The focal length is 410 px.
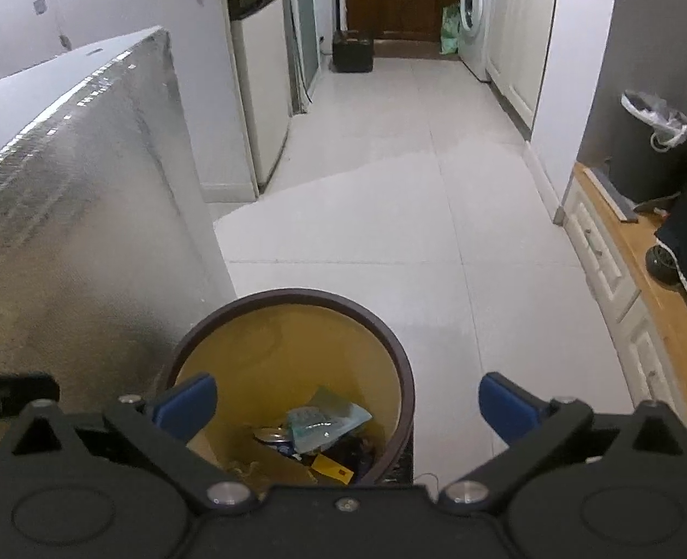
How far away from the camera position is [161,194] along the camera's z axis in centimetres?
53.1

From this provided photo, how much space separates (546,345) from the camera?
974mm

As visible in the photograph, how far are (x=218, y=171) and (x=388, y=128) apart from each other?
0.845 meters

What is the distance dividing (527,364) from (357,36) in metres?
2.270

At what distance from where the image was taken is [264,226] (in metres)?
1.343

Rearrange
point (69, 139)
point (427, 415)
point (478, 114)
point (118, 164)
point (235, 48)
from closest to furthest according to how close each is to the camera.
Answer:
point (69, 139), point (118, 164), point (427, 415), point (235, 48), point (478, 114)

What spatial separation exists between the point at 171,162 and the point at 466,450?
80.3cm

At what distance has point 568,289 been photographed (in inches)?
43.15

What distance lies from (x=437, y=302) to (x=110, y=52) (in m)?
0.963

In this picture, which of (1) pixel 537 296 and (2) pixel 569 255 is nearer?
(1) pixel 537 296

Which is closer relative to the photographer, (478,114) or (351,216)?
(351,216)

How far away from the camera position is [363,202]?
1.411m

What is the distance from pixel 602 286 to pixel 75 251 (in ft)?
3.995

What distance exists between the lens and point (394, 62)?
8.253 ft

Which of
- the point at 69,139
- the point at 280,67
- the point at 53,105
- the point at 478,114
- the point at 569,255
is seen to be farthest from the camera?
the point at 478,114

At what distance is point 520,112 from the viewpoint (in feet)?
5.535

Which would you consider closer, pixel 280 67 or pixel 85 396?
pixel 85 396

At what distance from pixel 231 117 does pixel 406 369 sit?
3.631 ft

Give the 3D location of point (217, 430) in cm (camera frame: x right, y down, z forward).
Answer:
(-16.0, 19.1, 47.3)

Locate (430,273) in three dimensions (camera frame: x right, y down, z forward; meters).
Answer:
(0.252, -0.017, 1.168)

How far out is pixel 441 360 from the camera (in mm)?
972

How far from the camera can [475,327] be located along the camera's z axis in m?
1.030

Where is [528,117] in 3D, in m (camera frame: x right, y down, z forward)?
(0.836, -0.735, 1.604)
